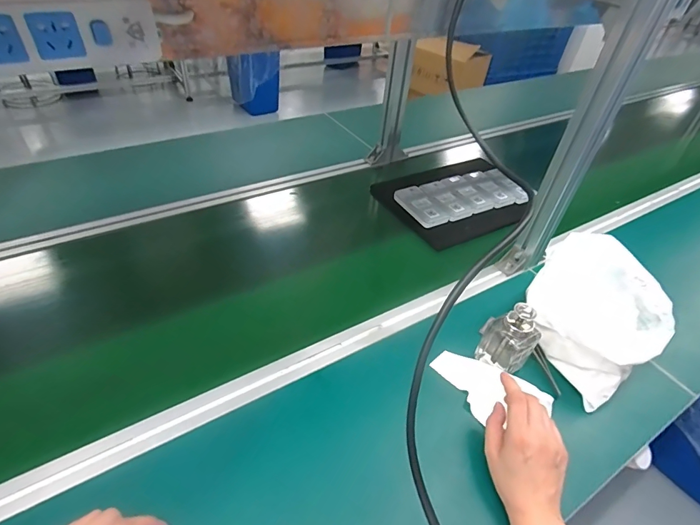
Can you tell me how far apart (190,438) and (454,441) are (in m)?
0.329

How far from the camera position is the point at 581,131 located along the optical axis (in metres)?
0.575

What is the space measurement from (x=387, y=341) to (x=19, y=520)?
45.9cm

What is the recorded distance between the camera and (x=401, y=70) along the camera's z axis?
85.2 centimetres

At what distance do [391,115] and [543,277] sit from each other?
519mm

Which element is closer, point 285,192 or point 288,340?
point 288,340

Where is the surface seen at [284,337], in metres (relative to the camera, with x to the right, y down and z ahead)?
(-0.118, 0.135, 0.727)

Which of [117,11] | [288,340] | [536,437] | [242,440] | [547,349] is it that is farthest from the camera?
[288,340]

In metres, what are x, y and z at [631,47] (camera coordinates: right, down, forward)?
(0.341, -0.261, 0.485)

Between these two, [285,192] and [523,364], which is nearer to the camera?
[523,364]

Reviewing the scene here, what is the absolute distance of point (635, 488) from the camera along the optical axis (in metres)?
1.215

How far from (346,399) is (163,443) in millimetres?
224

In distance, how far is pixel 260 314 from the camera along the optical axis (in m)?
0.711

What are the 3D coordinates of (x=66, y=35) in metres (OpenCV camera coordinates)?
(-0.237, -0.190, 0.335)

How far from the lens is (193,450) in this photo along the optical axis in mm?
466

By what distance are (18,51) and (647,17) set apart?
63.7cm

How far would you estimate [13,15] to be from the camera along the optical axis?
304 millimetres

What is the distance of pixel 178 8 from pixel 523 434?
0.559 m

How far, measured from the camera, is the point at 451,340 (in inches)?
24.35

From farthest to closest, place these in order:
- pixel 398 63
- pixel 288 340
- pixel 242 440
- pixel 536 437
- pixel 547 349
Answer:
pixel 398 63 → pixel 288 340 → pixel 547 349 → pixel 242 440 → pixel 536 437

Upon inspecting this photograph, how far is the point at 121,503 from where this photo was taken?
0.421 meters

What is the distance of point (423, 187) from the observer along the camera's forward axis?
88.4cm

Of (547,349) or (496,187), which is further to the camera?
(496,187)
